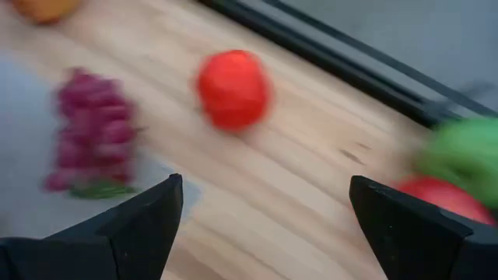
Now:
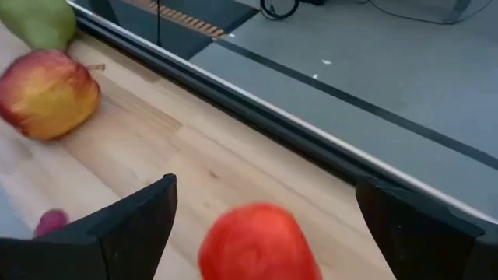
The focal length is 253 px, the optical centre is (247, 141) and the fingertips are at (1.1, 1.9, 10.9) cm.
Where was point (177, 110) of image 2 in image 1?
[157, 0]
